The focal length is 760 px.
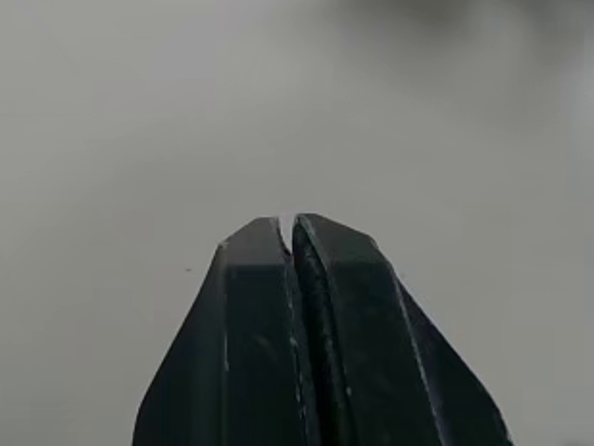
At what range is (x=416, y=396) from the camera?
0.215ft

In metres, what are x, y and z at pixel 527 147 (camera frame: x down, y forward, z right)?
(-0.026, 0.270, 0.078)

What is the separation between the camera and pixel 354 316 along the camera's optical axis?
7.2cm

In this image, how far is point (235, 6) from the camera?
1.067 ft

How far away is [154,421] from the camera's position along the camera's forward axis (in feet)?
0.21

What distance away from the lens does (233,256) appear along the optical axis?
0.265 feet

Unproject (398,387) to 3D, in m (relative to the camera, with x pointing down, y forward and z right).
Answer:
(0.014, 0.066, 0.008)

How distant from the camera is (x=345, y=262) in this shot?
79 mm

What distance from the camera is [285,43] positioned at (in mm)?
307

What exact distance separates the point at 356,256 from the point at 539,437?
0.13 m

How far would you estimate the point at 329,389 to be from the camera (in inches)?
2.64

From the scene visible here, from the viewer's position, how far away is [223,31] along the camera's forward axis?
1.018 feet

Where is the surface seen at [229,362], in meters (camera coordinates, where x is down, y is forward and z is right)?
(0.012, 0.067, -0.006)

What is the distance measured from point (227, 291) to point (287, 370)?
0.45 inches
